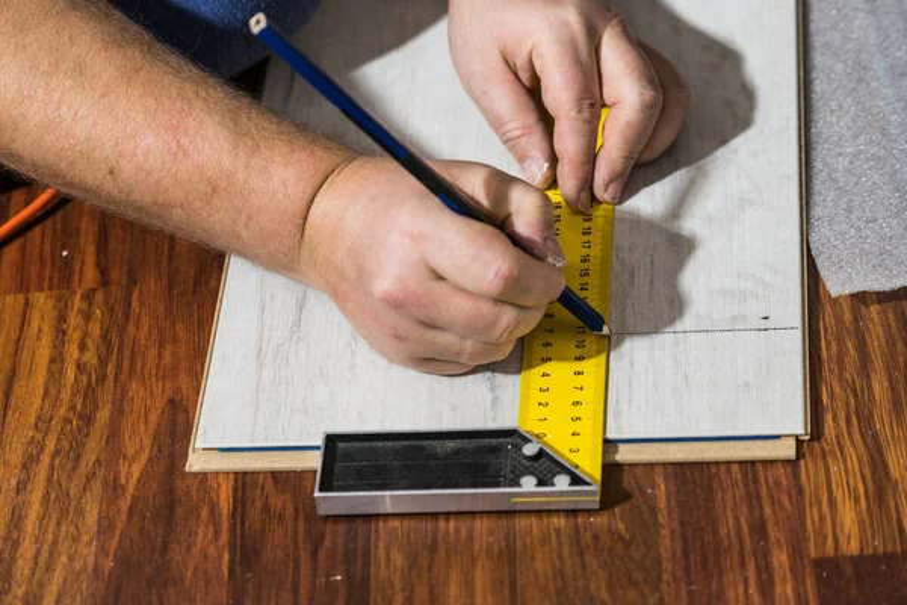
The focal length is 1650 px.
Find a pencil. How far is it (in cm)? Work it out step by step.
Position in the image: (404, 155)
Edge pixels: (250, 21), (609, 333)
Size in pixels = √((609 − 250)² + (333 − 21)²) = 476 px
Physical size ≈ 21.0 cm
Depth = focal length × physical size ÷ size in pixels = 1650 × 21.0 ÷ 476 = 72.8 cm
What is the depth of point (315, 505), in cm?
81.8
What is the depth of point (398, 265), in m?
0.779
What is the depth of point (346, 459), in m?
0.813
